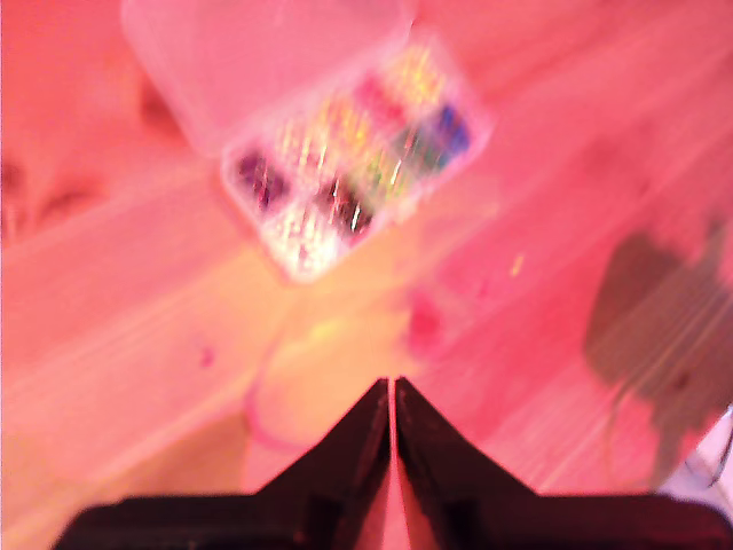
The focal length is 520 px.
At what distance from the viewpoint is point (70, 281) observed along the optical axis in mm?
210

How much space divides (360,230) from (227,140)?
2.91 inches

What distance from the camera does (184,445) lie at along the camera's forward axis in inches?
8.40

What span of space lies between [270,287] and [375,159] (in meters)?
0.08

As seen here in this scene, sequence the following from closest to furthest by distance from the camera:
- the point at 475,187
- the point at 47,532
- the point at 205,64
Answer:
the point at 47,532
the point at 205,64
the point at 475,187

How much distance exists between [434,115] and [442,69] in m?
0.04

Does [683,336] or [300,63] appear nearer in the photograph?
[300,63]

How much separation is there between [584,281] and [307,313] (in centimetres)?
16.1

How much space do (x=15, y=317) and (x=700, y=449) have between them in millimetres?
394

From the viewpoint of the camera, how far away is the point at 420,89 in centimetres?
26.8

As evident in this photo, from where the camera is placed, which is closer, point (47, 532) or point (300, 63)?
point (47, 532)

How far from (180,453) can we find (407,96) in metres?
0.20

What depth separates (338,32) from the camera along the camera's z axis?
0.27 meters

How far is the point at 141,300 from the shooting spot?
0.22m

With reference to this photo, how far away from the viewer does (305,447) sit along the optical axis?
0.23m

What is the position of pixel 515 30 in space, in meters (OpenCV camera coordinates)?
(0.084, -0.150, 0.311)

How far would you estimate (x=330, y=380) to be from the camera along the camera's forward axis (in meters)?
0.24

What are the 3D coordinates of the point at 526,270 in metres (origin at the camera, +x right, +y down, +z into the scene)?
(0.083, -0.006, 0.284)

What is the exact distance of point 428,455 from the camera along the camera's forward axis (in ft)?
0.30

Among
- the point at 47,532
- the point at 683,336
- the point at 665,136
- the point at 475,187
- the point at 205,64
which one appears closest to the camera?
the point at 47,532

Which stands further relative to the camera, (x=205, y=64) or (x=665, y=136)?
(x=665, y=136)

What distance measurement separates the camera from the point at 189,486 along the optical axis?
211 millimetres

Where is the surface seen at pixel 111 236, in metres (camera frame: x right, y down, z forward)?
(-0.110, -0.019, 0.218)
